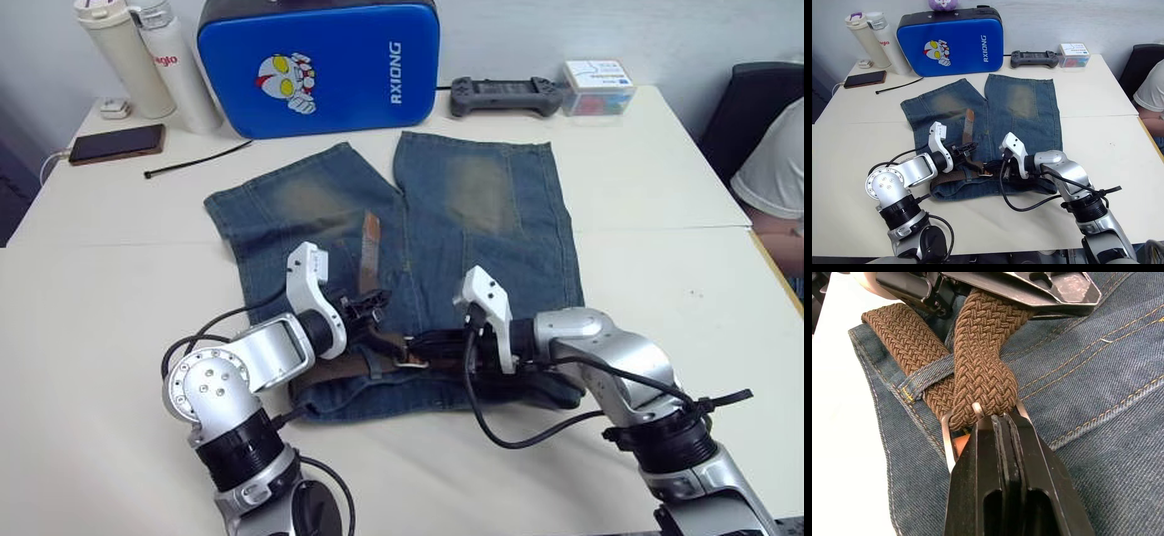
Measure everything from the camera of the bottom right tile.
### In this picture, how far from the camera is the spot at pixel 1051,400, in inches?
4in

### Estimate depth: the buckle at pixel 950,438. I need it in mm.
95mm

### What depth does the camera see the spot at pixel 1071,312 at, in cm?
10cm

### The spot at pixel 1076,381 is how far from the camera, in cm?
11cm

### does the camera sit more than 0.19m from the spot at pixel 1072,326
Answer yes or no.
no

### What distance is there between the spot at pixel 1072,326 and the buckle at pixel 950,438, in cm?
10cm

